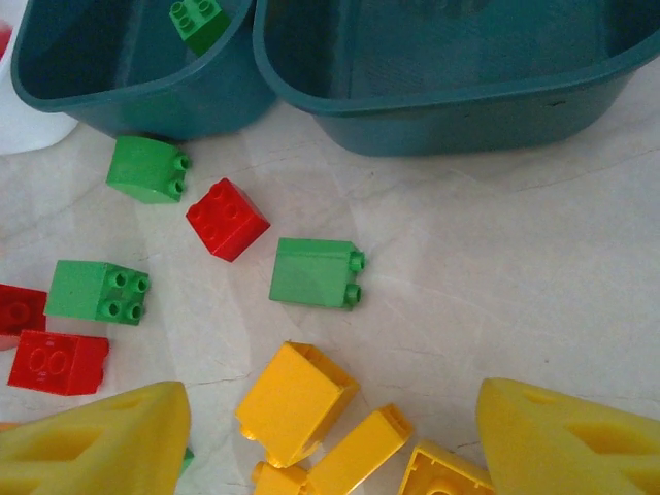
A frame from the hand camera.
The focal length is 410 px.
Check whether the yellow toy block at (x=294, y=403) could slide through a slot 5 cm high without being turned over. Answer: Yes
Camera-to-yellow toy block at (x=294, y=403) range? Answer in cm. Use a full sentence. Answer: The z-distance from the camera to the yellow toy block at (x=294, y=403) is 16.2 cm.
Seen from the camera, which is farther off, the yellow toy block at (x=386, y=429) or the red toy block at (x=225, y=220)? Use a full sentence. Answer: Between the yellow toy block at (x=386, y=429) and the red toy block at (x=225, y=220), the more distant from the lens is the red toy block.
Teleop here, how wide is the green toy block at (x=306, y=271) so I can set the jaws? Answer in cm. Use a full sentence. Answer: A gripper closing on the green toy block at (x=306, y=271) needs an opening of about 4.0 cm.
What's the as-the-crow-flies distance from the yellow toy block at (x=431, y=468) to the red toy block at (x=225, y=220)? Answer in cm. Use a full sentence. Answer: The yellow toy block at (x=431, y=468) and the red toy block at (x=225, y=220) sit about 14.8 cm from each other.
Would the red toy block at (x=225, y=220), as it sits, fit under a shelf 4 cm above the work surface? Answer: Yes
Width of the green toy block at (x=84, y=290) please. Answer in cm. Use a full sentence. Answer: The physical width of the green toy block at (x=84, y=290) comes out to 3.1 cm.
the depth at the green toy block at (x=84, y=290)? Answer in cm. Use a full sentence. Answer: The range from the camera to the green toy block at (x=84, y=290) is 21.7 cm.
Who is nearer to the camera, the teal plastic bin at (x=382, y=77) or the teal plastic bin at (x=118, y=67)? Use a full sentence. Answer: Out of the teal plastic bin at (x=382, y=77) and the teal plastic bin at (x=118, y=67), closest to the camera is the teal plastic bin at (x=382, y=77).
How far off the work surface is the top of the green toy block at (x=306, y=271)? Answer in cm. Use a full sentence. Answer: Measured up from the work surface, the highest point of the green toy block at (x=306, y=271) is at 1.6 cm.
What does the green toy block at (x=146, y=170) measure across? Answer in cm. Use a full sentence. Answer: The physical width of the green toy block at (x=146, y=170) comes out to 4.0 cm.
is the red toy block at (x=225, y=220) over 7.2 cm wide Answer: No
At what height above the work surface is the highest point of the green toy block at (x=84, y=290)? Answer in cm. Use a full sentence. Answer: Measured up from the work surface, the highest point of the green toy block at (x=84, y=290) is at 3.1 cm.
